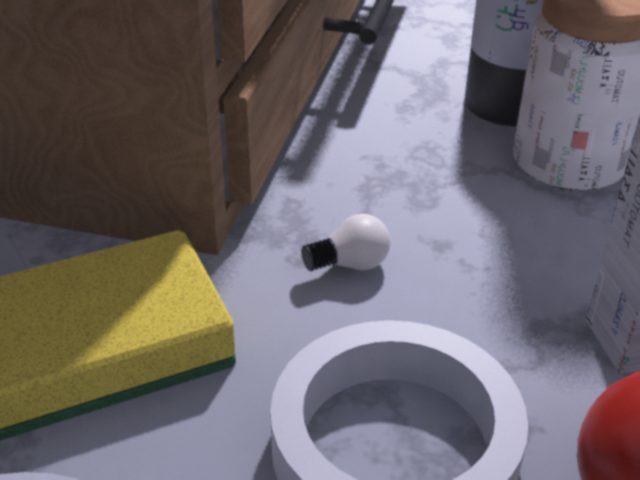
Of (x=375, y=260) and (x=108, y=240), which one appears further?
(x=108, y=240)

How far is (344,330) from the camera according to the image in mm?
400

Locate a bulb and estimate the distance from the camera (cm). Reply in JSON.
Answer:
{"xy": [350, 245], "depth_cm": 45.0}

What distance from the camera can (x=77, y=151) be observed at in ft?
1.499

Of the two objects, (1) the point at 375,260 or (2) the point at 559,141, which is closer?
(1) the point at 375,260

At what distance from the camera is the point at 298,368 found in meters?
0.382

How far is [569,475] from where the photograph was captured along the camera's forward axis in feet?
1.214

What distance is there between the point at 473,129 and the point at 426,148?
0.126ft

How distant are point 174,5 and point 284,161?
166 millimetres

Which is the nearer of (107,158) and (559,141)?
(107,158)

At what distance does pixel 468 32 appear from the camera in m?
0.681

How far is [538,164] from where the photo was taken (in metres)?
0.517

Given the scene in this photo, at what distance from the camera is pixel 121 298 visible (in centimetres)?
40.9

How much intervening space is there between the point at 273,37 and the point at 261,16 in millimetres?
50

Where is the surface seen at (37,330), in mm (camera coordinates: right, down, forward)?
(-120, 39, 392)

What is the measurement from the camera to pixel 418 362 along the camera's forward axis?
40.0 cm

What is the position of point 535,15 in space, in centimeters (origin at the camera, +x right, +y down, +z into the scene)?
(12.4, -12.9, 53.1)

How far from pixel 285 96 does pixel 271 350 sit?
6.23 inches
